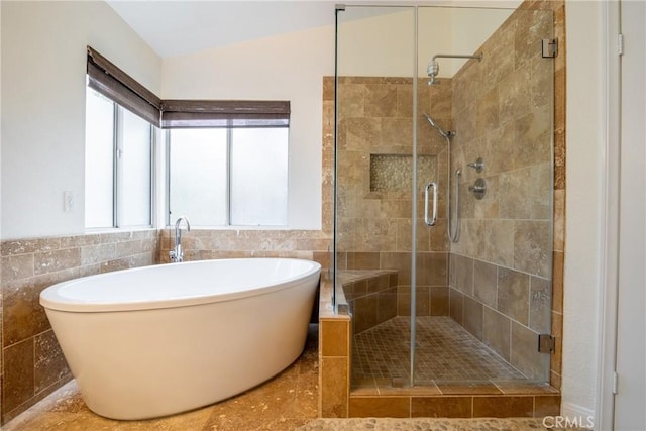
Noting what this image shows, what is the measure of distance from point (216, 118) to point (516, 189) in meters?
2.46

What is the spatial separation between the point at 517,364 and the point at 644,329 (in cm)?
67

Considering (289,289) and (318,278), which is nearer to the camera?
(289,289)

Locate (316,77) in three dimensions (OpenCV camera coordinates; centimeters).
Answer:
(-6, -128, 254)

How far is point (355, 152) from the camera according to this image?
7.64 feet

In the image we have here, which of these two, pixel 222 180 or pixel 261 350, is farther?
pixel 222 180

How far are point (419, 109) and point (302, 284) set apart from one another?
5.30 ft

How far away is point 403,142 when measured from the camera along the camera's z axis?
226cm

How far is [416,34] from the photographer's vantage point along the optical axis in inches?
79.5

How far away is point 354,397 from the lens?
134cm

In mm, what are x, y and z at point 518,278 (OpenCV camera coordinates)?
(1164, 373, 1634)

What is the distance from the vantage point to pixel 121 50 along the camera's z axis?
205 cm

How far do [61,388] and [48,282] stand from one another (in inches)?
24.2

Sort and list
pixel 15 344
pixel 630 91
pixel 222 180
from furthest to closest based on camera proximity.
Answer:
pixel 222 180 → pixel 15 344 → pixel 630 91

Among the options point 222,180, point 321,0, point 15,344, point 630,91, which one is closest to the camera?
point 630,91

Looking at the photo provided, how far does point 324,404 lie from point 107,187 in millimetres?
2161

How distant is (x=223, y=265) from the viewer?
7.66ft

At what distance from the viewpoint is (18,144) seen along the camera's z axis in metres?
1.36

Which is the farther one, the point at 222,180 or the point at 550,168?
the point at 222,180

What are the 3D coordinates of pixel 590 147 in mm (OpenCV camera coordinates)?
(1241, -313, 1270)

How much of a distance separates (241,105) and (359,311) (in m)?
2.05

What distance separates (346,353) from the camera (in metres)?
1.34

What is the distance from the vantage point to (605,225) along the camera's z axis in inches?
47.1
